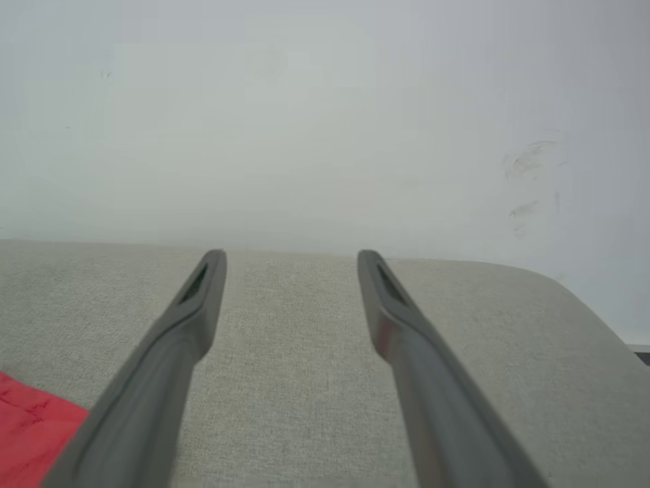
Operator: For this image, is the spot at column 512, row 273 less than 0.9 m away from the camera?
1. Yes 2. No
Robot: 1
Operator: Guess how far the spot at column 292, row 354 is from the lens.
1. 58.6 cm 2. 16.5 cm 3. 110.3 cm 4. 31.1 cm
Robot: 4
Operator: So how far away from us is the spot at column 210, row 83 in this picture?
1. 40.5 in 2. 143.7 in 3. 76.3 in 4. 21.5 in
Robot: 4
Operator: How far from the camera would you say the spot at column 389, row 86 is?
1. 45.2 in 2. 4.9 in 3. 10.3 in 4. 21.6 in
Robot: 4
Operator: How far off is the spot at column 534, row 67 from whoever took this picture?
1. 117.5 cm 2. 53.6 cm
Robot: 2
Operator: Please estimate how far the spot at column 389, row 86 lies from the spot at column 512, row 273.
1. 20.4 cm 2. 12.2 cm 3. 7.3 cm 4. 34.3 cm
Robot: 4
